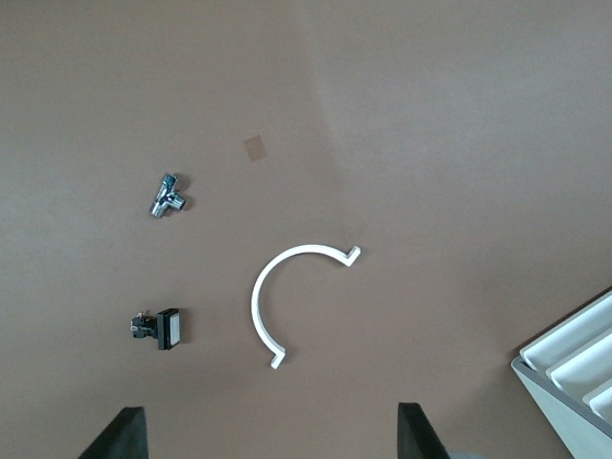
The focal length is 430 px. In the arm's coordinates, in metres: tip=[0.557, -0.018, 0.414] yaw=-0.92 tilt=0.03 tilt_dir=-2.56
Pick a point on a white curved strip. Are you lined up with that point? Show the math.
White curved strip: at (306, 248)
Going straight down, the gripper lands at: (294, 263)
Error right in the picture ≈ 0.016 m
Error up in the picture ≈ 0.021 m
Picture right, in the arm's axes = (cos(yaw), sin(yaw)) = (cos(-0.92), sin(-0.92)) = (0.606, -0.796)
Picture up, in the arm's axes = (-sin(yaw), cos(yaw)) = (0.796, 0.606)
Move = error right × picture right + error up × picture up = 0.016 × (0.606, -0.796) + 0.021 × (0.796, 0.606) = (0.026, 0.000) m
Target = tip + move = (0.557, -0.018) + (0.026, 0.000) = (0.583, -0.018) m
Length of the move = √(0.026² + 0.000²) = 0.026 m
Lined up (within 0.02 m)? 0.026 ≥ 0.02, so no
